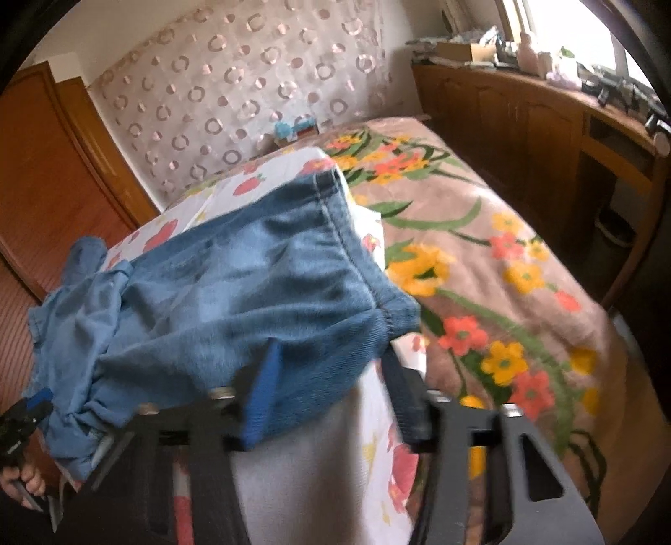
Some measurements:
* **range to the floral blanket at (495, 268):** 41.0 cm.
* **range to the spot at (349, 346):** 11.5 cm.
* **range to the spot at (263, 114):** 163.4 cm.
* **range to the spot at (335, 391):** 10.6 cm.
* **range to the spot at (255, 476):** 9.7 cm.
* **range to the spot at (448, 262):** 45.8 cm.
